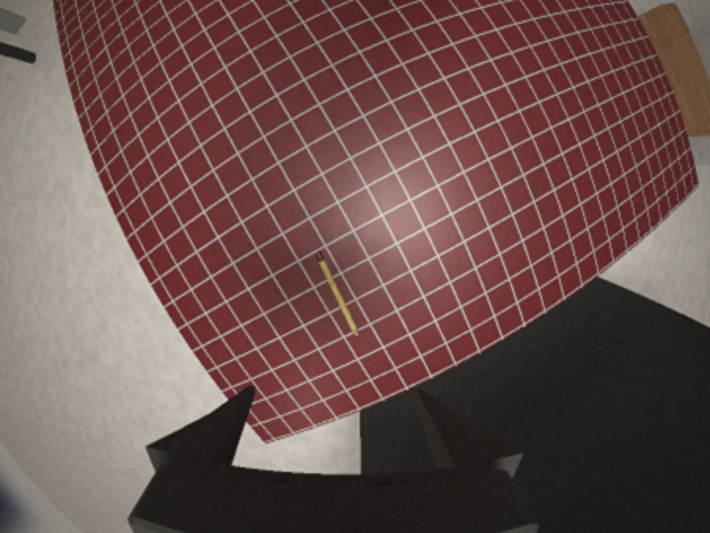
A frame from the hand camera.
- measured distance the pen at pixel (336,291) to point (29,176): 177 centimeters
- the pen at pixel (336,291) distance to camera: 36 centimeters
- point (120,503) distance to camera: 145 centimeters
- point (29,176) z-depth: 92 centimeters
